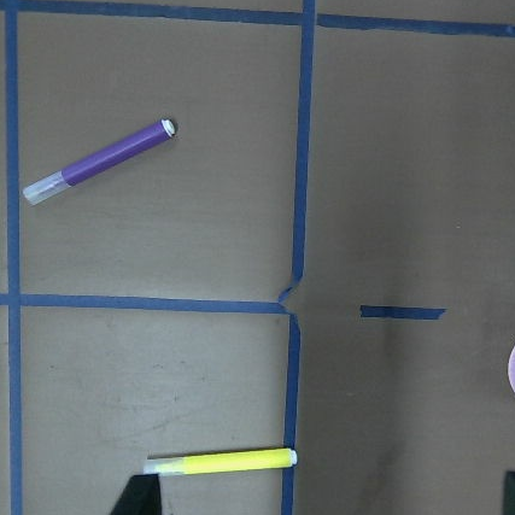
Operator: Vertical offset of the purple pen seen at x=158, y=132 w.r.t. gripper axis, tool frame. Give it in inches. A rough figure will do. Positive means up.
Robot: +6
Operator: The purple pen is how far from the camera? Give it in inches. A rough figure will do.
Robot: 18
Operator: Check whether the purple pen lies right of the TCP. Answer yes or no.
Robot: No.
